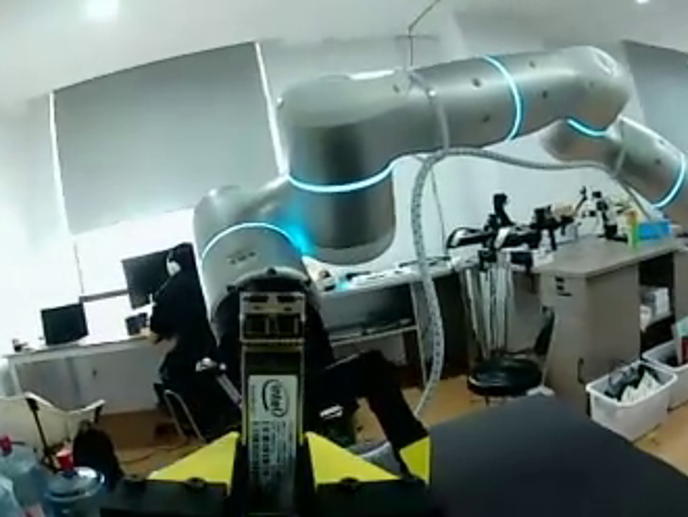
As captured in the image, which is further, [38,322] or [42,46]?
[38,322]

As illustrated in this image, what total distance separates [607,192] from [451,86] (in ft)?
10.566

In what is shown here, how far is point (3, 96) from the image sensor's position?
2314 millimetres

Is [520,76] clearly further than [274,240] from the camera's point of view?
Yes

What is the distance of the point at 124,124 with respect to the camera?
276.3 cm

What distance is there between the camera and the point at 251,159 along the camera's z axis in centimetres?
292.4

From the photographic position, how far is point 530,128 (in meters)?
0.449

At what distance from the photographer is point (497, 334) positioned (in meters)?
2.516

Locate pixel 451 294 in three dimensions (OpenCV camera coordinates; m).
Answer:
(0.742, 0.244, 2.950)

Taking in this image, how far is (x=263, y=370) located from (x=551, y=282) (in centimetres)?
212.6

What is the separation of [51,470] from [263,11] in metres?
2.848

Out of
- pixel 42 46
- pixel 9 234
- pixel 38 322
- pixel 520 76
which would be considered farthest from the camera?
pixel 38 322

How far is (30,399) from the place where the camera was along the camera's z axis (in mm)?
1473

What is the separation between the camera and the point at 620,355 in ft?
5.863

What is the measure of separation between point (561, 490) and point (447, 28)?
336.3 centimetres

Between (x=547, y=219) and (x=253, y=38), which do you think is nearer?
(x=547, y=219)

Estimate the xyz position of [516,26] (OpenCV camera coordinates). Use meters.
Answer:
(1.455, -1.846, 2.995)

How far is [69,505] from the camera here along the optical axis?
1.122 meters

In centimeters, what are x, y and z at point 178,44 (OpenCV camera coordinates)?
(-109.0, -150.1, 262.4)

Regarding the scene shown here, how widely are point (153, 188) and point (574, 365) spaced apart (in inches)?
110.15

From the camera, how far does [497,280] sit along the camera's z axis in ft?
8.081

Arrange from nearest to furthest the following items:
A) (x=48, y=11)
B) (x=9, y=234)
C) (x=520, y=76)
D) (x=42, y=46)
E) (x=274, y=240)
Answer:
(x=274, y=240) < (x=520, y=76) < (x=48, y=11) < (x=42, y=46) < (x=9, y=234)

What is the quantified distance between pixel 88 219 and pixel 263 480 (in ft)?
10.578
